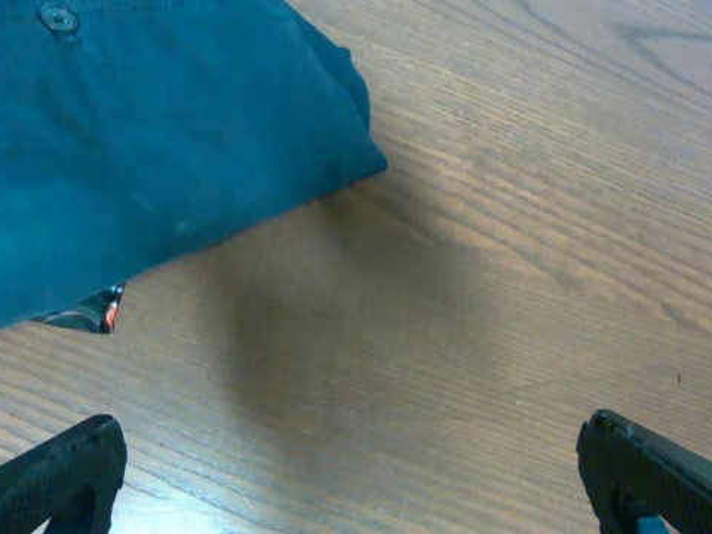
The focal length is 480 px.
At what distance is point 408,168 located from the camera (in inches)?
12.69

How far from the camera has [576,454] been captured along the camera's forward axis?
11.05 inches

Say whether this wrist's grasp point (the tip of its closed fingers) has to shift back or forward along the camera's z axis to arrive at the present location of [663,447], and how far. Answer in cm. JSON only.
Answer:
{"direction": "back", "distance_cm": 1.8}

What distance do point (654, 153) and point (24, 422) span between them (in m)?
0.446

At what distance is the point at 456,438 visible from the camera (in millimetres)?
271

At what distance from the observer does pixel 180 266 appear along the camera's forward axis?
0.272m

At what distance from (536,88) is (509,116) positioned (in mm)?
39

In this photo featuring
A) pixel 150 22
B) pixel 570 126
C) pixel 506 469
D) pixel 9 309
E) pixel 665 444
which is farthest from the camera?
pixel 570 126

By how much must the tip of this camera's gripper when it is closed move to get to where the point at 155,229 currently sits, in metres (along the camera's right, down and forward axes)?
(-0.090, -0.051, 0.122)

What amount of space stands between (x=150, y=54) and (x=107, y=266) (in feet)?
0.354

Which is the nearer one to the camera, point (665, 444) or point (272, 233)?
point (665, 444)

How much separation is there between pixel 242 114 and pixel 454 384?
191mm

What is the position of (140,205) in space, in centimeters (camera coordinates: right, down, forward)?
(-9.6, -2.7, 21.2)

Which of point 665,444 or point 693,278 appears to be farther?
point 693,278

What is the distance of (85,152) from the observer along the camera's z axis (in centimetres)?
20.3

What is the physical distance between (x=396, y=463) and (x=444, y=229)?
0.477ft

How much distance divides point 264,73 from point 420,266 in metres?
0.144

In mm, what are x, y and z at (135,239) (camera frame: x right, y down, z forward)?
(-98, -12, 213)

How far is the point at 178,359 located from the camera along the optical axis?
0.256m

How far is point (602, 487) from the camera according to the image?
0.286 feet

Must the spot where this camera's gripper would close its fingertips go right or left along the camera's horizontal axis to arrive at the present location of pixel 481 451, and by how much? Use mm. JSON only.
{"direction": "right", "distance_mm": 72}

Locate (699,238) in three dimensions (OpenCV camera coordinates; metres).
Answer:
(0.251, -0.021, 0.349)

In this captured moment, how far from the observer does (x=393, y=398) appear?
27.2 cm

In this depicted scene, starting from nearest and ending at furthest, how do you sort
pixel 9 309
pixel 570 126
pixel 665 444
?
pixel 665 444
pixel 9 309
pixel 570 126

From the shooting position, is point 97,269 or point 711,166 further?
point 711,166

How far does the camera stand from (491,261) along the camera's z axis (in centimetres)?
31.1

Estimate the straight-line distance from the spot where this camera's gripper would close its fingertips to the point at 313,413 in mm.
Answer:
173
